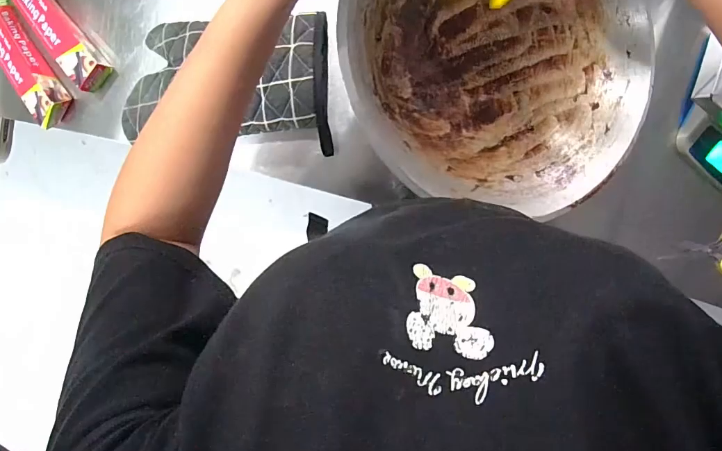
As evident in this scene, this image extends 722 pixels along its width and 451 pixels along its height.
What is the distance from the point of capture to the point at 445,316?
7.84 inches

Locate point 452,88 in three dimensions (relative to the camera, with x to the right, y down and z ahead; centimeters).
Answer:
(9.6, -15.1, 44.1)

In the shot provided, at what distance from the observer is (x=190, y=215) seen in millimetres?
298

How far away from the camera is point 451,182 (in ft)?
1.325

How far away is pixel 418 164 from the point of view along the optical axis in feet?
1.265

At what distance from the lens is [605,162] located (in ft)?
1.411

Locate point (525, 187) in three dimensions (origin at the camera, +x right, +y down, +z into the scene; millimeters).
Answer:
(176, -43, 436)

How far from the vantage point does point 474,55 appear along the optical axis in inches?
17.16

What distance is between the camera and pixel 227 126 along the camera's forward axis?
28.1 cm

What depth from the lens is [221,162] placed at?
0.302 meters

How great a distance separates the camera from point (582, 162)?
0.441 meters

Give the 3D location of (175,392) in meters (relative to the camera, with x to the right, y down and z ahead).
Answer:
(-0.085, 0.071, 0.166)
